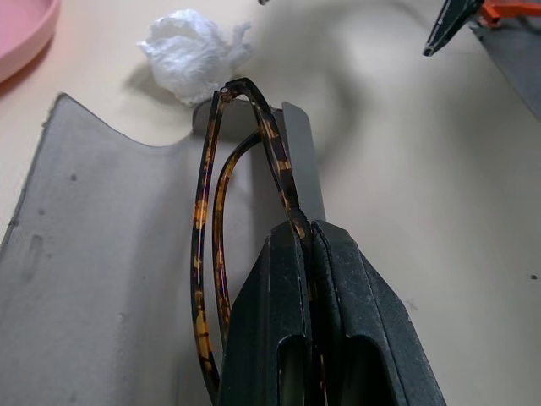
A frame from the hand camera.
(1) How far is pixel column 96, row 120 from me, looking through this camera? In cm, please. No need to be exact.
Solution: 19 centimeters.
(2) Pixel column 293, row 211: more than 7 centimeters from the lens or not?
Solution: Yes.
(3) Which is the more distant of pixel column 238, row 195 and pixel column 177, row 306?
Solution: Pixel column 238, row 195.
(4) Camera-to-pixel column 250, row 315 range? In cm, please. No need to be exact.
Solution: 6 centimeters.
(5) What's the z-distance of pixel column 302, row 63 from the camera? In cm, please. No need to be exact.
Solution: 23 centimeters.
